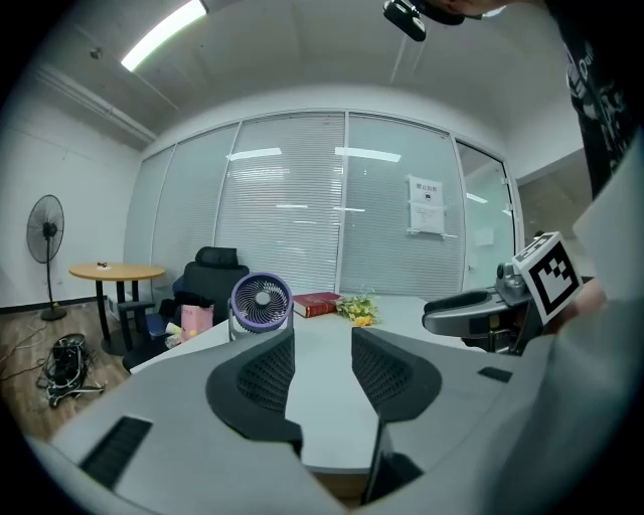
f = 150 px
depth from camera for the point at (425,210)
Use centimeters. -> 106.8 centimeters.
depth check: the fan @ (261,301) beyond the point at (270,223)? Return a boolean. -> False
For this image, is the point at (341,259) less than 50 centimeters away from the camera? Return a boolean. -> False
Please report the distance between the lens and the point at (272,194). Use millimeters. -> Around 1161 millimeters.
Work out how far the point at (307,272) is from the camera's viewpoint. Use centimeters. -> That's 112.7 centimeters.
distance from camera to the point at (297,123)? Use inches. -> Somewhere near 45.9 inches.
